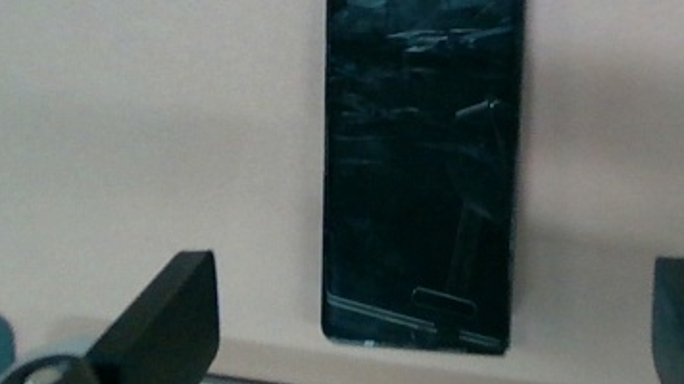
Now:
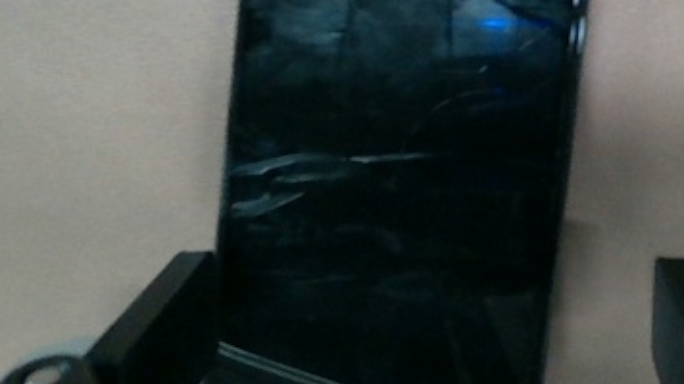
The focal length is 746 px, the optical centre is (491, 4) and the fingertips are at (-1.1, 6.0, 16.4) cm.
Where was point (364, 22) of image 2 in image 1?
out of view
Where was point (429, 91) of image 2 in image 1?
[439, 28]
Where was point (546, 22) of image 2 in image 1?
out of view
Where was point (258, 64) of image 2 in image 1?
[341, 21]
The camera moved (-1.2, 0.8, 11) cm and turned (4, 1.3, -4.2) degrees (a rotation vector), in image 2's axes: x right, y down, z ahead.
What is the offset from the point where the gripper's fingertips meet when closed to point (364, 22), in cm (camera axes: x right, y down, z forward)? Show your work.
Same point in image 1: out of view, so can't triangulate
Depth ≈ 14.6 cm
Right of the camera = (x - centre x) × depth / focal length = (364 - 491) × 14.6 / 746 = -2.5 cm
Down from the camera = (y - centre y) × depth / focal length = (22 - 4) × 14.6 / 746 = 0.4 cm
Offset = (right, down, depth) - fingertips = (-2.5, 0.4, 14.6) - (-1.1, 6.0, 16.4) = (-1.4, -5.6, -1.8) cm
Would the fingertips close on that exact spot? no
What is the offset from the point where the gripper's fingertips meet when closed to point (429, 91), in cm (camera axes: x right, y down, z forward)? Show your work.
Same point in image 1: (439, 28)
Lens distortion: small, but the shift is too small to rely on once the turn is undone
Depth ≈ 14.7 cm
Right of the camera = (x - centre x) × depth / focal length = (429 - 491) × 14.7 / 746 = -1.2 cm
Down from the camera = (y - centre y) × depth / focal length = (91 - 4) × 14.7 / 746 = 1.7 cm
Offset = (right, down, depth) - fingertips = (-1.2, 1.7, 14.7) - (-1.1, 6.0, 16.4) = (-0.1, -4.3, -1.7) cm
Would the fingertips close on that exact spot? no
